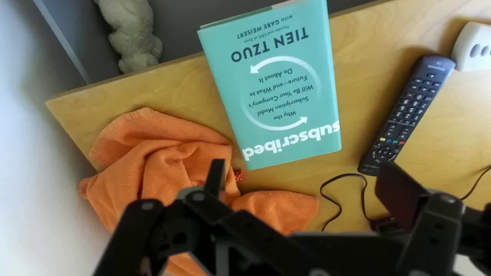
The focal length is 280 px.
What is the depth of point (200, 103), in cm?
43.7
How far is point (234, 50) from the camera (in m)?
0.364
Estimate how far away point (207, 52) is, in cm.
36.5
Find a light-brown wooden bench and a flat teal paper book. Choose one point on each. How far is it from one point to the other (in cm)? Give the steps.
Light-brown wooden bench: pixel (452, 130), depth ≈ 46.9 cm
Flat teal paper book: pixel (276, 86), depth ≈ 39.4 cm
Gap in the image plane ≈ 30.7 cm
Depth gap = 46.9 − 39.4 = 7.5 cm
Straight-line distance = √(gap in the image plane² + depth gap²) = √(30.7² + 7.5²) = 31.6 cm
